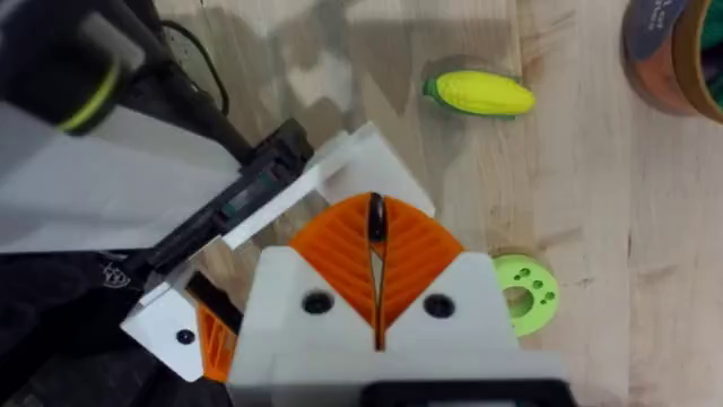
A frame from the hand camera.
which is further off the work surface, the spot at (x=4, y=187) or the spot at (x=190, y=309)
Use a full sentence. The one that's higher is the spot at (x=4, y=187).
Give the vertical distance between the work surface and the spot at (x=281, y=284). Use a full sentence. Measured up from the work surface, the spot at (x=281, y=284) is at 26.1 cm.
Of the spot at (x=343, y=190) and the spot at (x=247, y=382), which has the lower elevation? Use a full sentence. The one that's lower is the spot at (x=343, y=190).
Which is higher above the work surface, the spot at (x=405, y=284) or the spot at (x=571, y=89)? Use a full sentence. Of the spot at (x=405, y=284) and the spot at (x=571, y=89), the spot at (x=405, y=284) is higher.
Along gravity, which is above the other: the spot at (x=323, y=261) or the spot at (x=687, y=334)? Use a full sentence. Of the spot at (x=323, y=261) and the spot at (x=687, y=334), the spot at (x=323, y=261) is higher.
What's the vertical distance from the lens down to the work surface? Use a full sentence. The lens's height over the work surface is 35.9 cm.
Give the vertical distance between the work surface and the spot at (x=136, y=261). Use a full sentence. The spot at (x=136, y=261) is 19.2 cm above the work surface.
